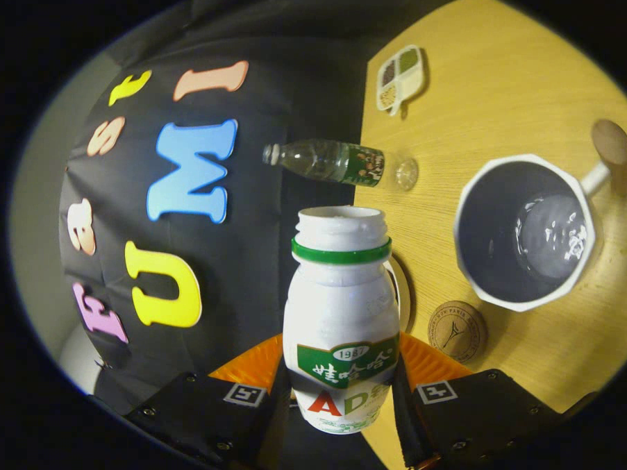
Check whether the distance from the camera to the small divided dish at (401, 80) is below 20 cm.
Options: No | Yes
No
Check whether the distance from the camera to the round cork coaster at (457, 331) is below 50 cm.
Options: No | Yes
Yes
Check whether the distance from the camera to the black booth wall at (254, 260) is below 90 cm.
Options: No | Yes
Yes
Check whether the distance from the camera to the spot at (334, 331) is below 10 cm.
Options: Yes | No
Yes
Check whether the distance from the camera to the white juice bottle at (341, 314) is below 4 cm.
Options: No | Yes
No
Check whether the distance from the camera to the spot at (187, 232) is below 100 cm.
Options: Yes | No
Yes
